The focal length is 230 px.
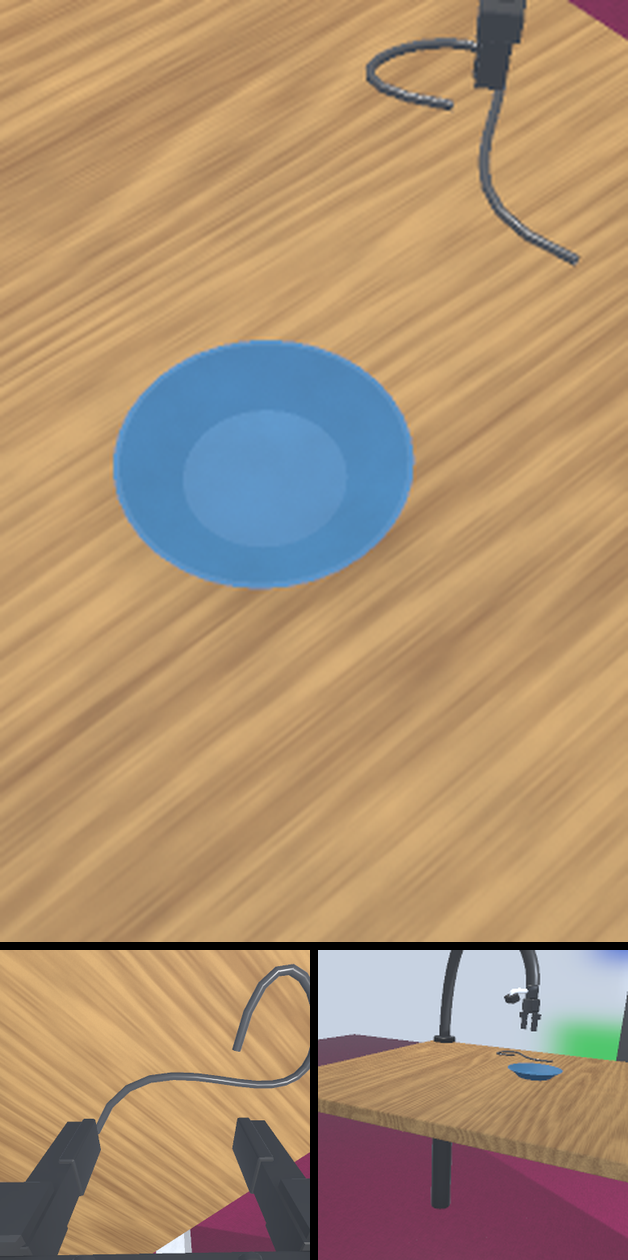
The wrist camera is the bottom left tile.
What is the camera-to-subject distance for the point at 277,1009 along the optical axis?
160mm

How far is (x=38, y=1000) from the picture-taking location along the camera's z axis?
0.563ft

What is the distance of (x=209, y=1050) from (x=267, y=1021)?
0.156 ft

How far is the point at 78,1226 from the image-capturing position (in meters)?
0.294

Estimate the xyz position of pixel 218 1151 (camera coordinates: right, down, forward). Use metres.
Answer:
(0.064, 0.047, 0.224)

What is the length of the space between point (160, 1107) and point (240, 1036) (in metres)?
0.089

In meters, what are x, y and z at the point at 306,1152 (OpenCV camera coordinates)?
(0.153, 0.048, 0.217)

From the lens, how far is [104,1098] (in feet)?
0.673

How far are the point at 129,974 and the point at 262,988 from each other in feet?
0.303

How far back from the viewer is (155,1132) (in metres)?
0.219

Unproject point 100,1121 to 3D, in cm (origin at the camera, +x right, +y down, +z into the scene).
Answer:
(-4.9, 1.5, 20.9)

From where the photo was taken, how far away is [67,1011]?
17.4cm

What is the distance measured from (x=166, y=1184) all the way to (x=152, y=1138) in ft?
0.210

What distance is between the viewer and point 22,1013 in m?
0.177

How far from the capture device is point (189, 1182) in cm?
24.6

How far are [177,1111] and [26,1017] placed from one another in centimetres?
14.1

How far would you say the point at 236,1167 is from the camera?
0.232 meters
